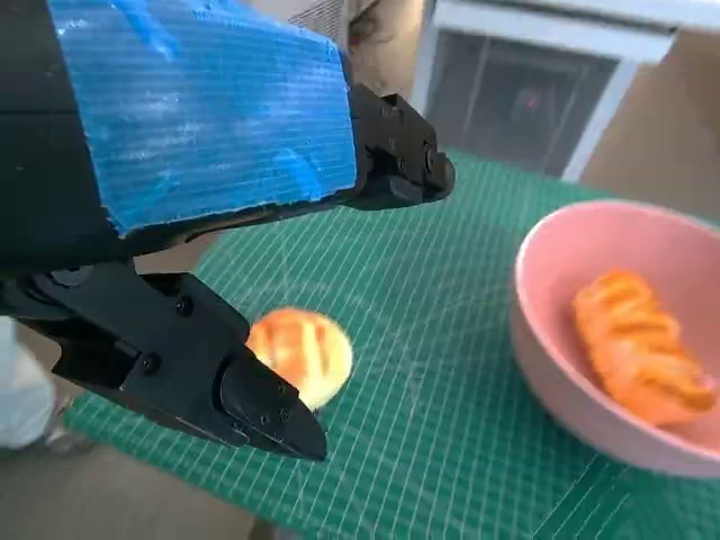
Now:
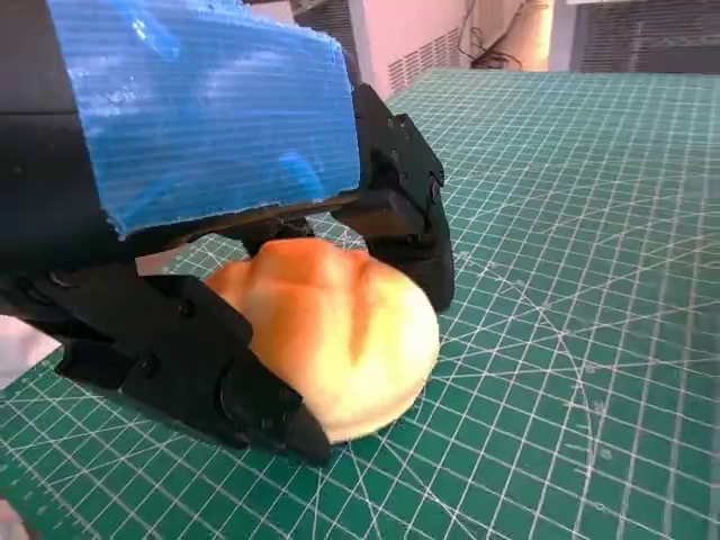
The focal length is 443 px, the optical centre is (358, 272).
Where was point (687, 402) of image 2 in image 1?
[452, 381]
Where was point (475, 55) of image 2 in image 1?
[352, 16]
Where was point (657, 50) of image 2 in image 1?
[497, 62]
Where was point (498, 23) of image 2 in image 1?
out of view
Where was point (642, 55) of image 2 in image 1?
[487, 65]
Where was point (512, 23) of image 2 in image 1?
out of view
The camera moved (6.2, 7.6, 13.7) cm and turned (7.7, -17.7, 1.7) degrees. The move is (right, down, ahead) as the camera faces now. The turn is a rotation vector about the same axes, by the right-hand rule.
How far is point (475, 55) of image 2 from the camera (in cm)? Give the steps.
Match in image 1: (352, 16)
Lens distortion: small
Corrected for the turn = (352, 16) rotated by (-7.7, 17.7, -1.7) degrees = (482, 80)
Shift in y = 80 - 55 = 25 px
Pixels from centre = 80 - 272 = -192 px
Depth = (focal length * move down - pixels from centre * move ahead) / shift = (443 * 7.6 - (-192) * 13.7) / 25 = (3366.8 - (-2630.4)) / 25 = 5997.2 / 25 = 239.9 cm
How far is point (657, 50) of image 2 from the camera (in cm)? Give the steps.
Match in image 1: (497, 62)
Lens distortion: small
Corrected for the turn = (497, 62) rotated by (-7.7, 17.7, -1.7) degrees = (649, 99)
Shift in y = 99 - 50 = 49 px
Pixels from centre = 99 - 272 = -173 px
Depth = (focal length * move down - pixels from centre * move ahead) / shift = (443 * 7.6 - (-173) * 13.7) / 49 = (3366.8 - (-2370.1)) / 49 = 5736.9 / 49 = 117.1 cm
